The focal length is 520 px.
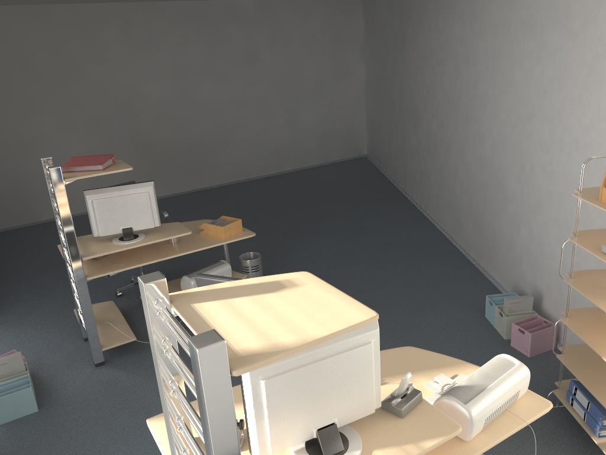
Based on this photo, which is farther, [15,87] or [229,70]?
[229,70]

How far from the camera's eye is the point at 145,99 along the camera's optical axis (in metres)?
8.16

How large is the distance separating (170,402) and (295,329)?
606 millimetres

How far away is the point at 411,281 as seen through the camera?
5074mm

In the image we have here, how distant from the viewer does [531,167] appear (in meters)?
4.04

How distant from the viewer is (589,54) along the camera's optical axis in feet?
10.5

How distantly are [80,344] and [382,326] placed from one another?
2.52 m

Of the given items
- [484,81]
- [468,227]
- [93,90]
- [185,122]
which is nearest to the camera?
[484,81]

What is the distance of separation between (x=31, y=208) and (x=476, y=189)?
6230mm

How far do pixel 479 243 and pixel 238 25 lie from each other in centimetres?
565

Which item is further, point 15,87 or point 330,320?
point 15,87

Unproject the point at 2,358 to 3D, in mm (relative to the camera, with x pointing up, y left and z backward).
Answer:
(-917, 2104, -3669)

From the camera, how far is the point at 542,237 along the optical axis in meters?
3.98

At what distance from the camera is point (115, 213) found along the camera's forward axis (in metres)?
4.02

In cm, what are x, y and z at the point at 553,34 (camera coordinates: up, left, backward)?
(132, -170, -358)

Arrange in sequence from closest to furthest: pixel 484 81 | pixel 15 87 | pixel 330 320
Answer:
pixel 330 320 < pixel 484 81 < pixel 15 87

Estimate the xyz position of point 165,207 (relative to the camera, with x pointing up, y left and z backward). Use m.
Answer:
(0.32, 2.14, -8.16)

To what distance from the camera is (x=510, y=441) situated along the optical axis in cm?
301

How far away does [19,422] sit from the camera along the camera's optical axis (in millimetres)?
3486

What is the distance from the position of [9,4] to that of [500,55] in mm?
6202

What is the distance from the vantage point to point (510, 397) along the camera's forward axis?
2144 millimetres

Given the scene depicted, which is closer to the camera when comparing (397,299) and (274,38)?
(397,299)

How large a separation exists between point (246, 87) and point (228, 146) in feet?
3.42
